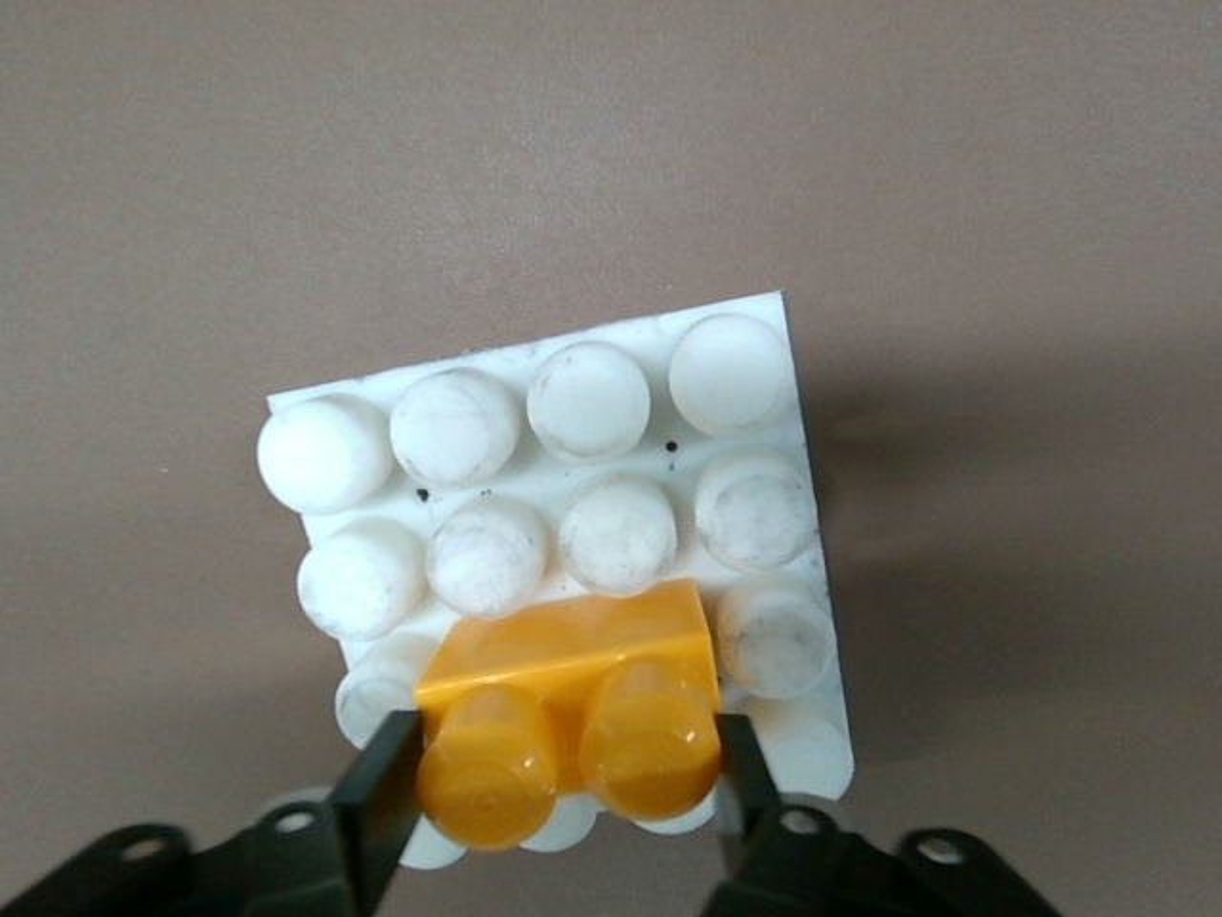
To fit around the yellow block near (x=587, y=692), the fingers should spread 58 mm.
Relative to the camera, the yellow block near (x=587, y=692) sits at a depth of 153 mm.
